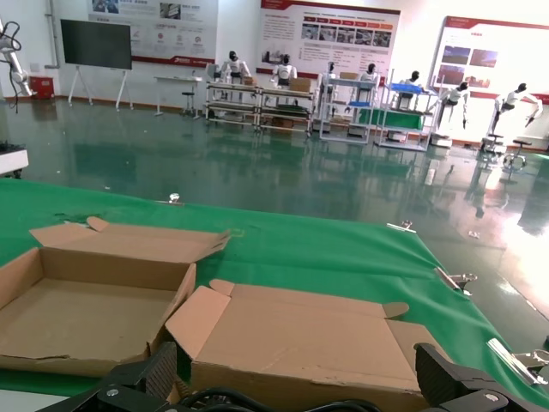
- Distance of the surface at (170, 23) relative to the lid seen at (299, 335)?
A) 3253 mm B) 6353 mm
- B
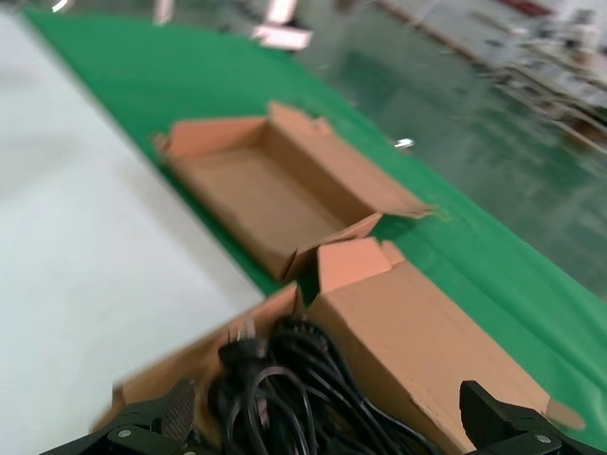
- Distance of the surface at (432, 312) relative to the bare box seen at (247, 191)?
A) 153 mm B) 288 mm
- B
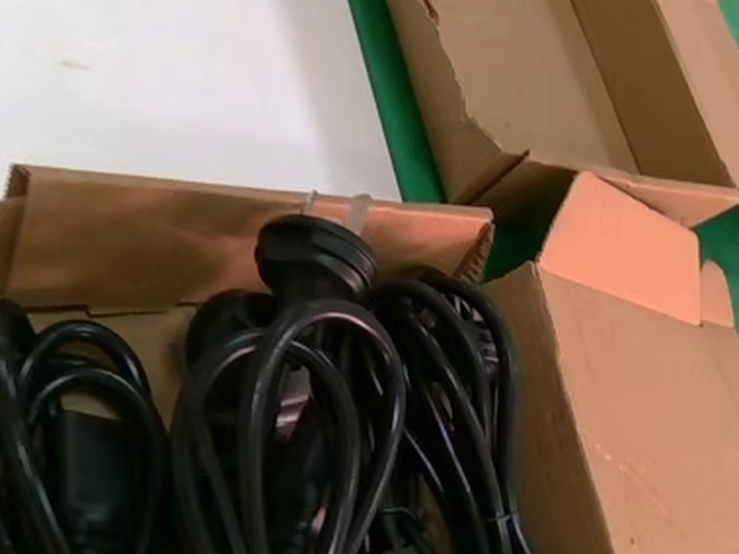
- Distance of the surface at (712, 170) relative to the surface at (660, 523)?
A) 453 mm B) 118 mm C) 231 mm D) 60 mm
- C
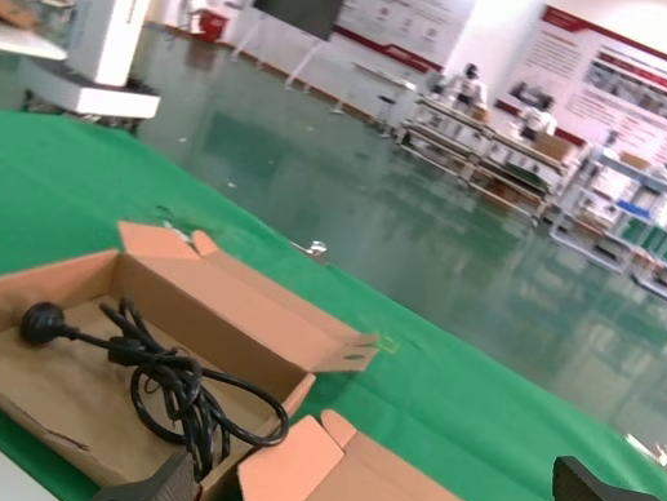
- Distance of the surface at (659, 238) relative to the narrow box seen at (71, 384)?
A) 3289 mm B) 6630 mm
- B
